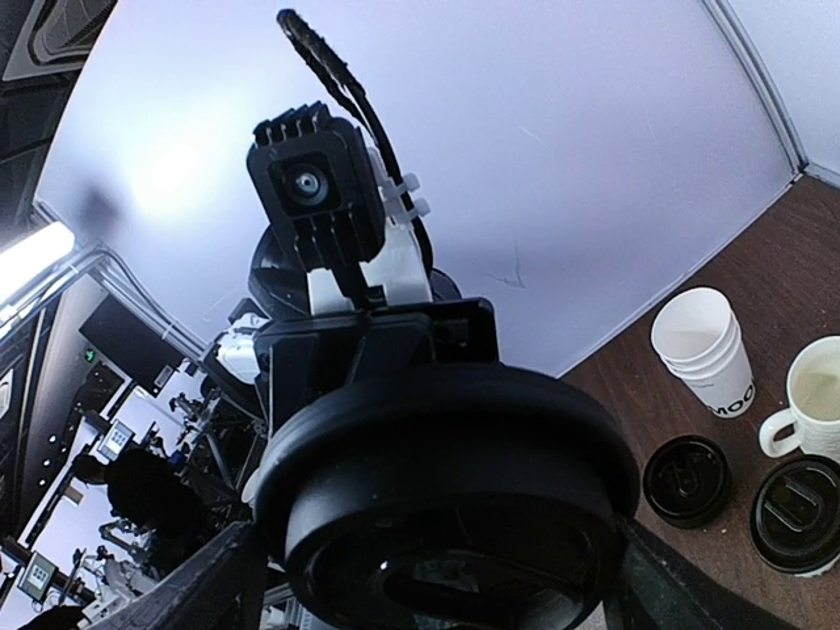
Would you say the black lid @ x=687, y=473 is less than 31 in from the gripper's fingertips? yes
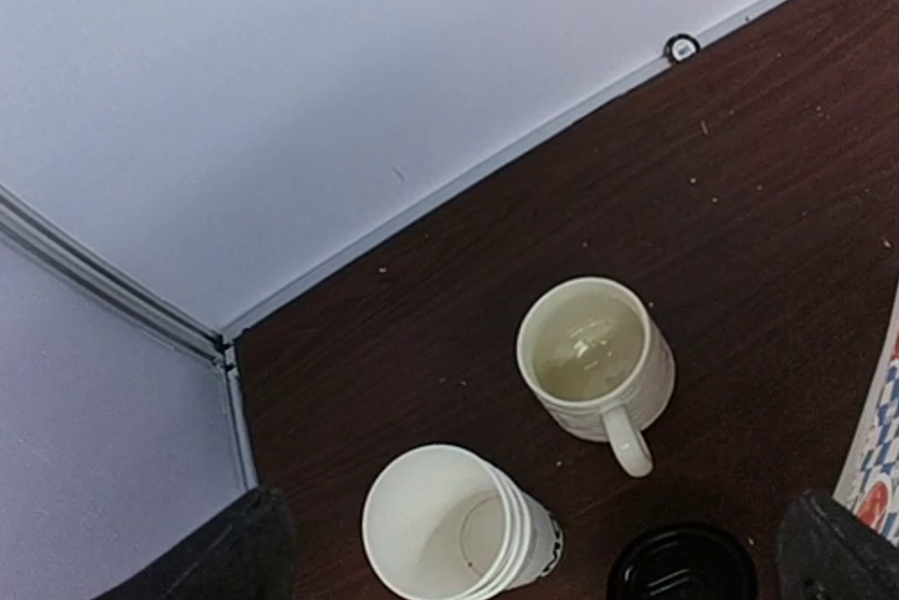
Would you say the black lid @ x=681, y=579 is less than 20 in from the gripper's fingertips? yes
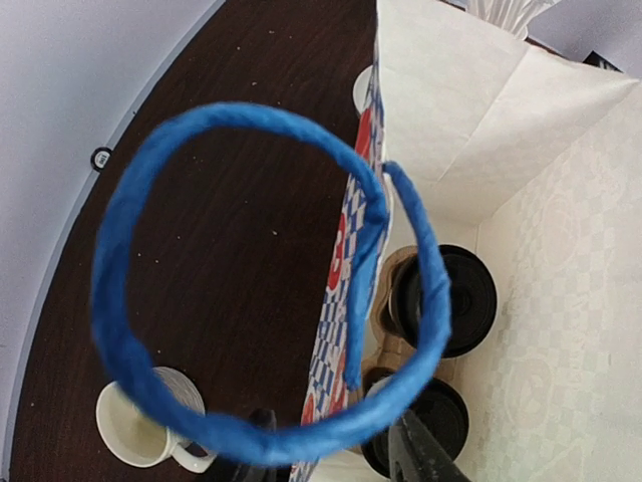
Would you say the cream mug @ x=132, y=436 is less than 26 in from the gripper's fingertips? yes
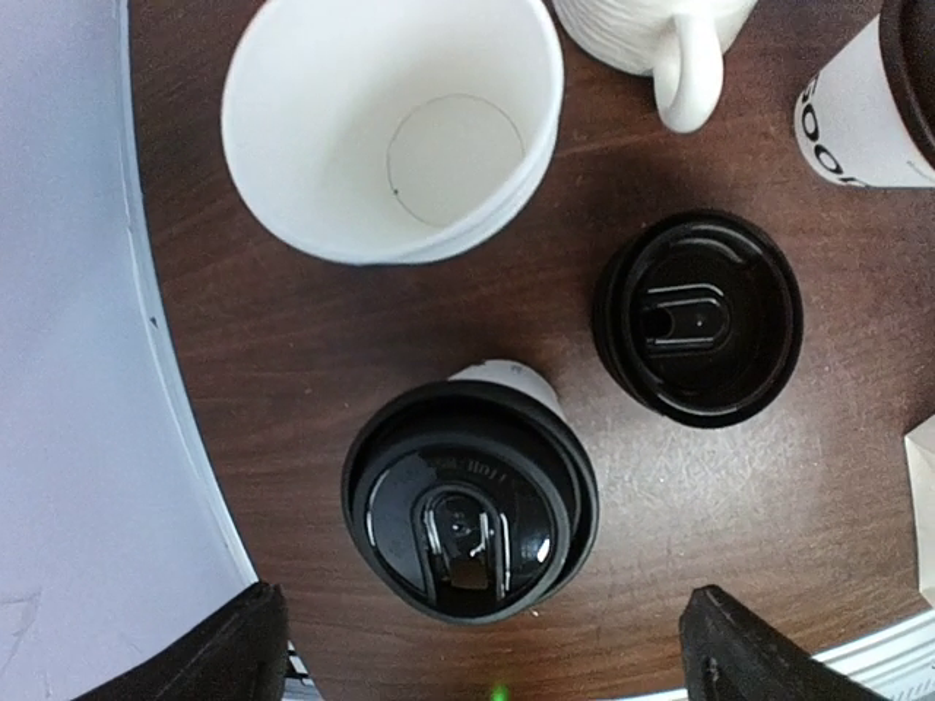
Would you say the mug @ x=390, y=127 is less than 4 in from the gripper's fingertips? no
